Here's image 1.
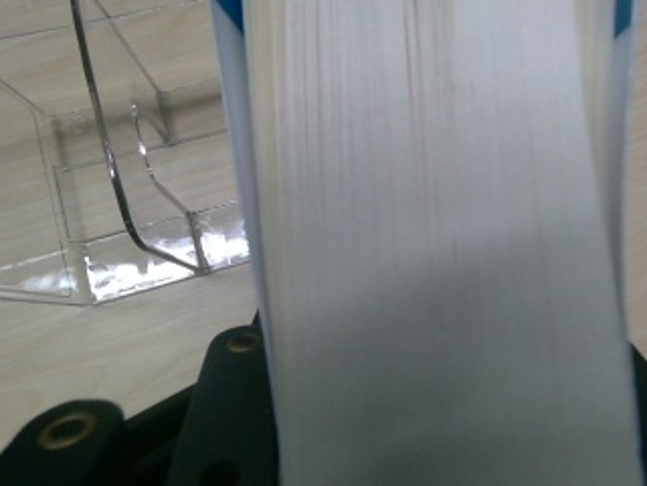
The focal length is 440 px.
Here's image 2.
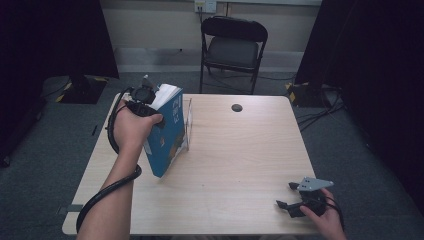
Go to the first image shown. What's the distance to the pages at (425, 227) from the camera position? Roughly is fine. ~60 millimetres.
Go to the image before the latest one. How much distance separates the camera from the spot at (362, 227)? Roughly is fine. ~61 millimetres.
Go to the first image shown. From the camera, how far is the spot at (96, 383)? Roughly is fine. ~297 millimetres.
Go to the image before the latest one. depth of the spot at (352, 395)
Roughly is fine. ~60 millimetres.
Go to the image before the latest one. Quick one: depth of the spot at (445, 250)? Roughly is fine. ~59 millimetres.
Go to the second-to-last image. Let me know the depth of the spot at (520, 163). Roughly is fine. ~59 millimetres.
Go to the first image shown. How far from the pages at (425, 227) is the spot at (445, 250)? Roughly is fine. ~4 millimetres.
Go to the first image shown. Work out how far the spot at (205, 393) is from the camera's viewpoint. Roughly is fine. ~73 millimetres.
